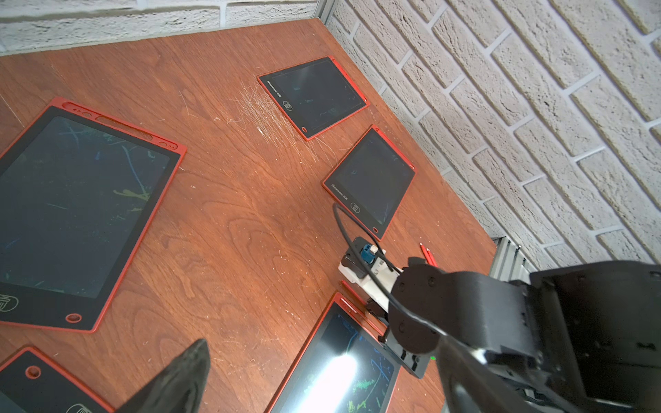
Q: Between point (591,344) and point (242,141), what's closest to the camera?
[a] point (242,141)
[b] point (591,344)
A: b
Q: Quick one: depth of point (55,314)?
[a] 44.3 centimetres
[b] 21.3 centimetres
A: b
Q: Which would the camera see as farther away: point (239,341) or point (232,23)?
[a] point (239,341)
[b] point (232,23)
A: b
Q: From this vantage point, how far off is point (349,193)?
[a] 65.7 centimetres
[b] 41.8 centimetres
A: b
Q: Would you say point (347,205) sits under 70 centimetres away from the camera?
[a] No
[b] Yes
A: b
Q: Between point (347,205) and point (239,341), how far is it?
[a] 24.7 centimetres
[b] 37.6 centimetres
A: a
